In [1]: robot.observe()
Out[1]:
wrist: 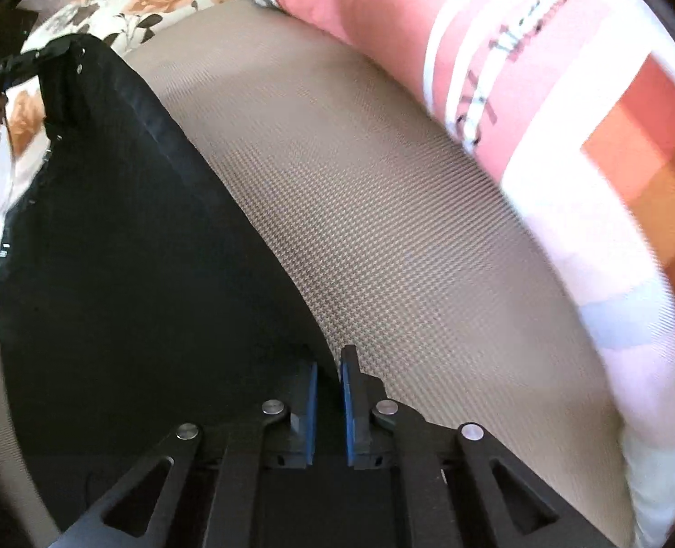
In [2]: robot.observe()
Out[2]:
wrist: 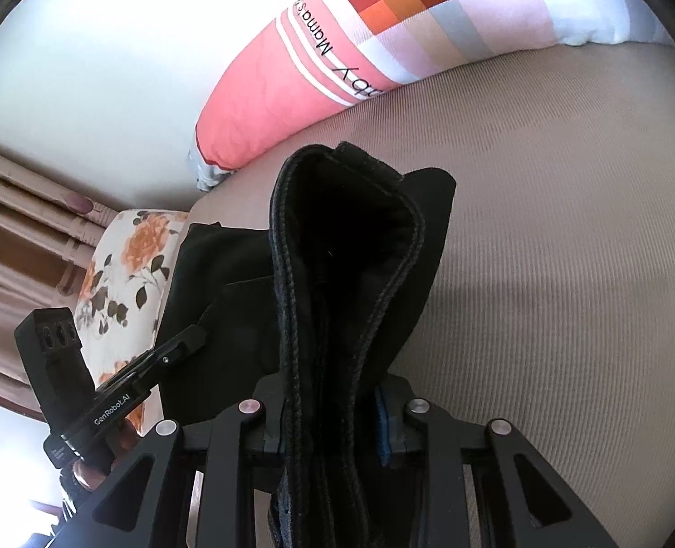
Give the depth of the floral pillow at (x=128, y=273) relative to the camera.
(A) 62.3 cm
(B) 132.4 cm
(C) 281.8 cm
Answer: (A) 62.3 cm
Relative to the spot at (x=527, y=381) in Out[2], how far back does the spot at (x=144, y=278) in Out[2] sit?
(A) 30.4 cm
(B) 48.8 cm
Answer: (B) 48.8 cm
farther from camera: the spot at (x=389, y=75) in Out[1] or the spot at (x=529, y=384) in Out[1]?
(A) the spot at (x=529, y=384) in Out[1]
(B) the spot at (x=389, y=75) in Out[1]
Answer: (B) the spot at (x=389, y=75) in Out[1]
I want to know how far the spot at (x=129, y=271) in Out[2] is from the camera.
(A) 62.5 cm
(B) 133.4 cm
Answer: (A) 62.5 cm
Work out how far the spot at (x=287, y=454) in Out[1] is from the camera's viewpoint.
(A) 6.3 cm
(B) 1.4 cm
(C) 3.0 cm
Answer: (A) 6.3 cm
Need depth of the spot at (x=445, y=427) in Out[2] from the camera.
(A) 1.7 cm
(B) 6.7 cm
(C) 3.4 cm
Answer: (B) 6.7 cm
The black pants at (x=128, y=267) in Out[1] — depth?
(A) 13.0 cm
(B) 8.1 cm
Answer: (A) 13.0 cm
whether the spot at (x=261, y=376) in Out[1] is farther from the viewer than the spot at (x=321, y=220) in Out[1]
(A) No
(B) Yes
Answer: (A) No
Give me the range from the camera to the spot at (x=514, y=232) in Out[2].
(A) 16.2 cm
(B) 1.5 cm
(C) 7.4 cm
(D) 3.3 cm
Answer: (A) 16.2 cm
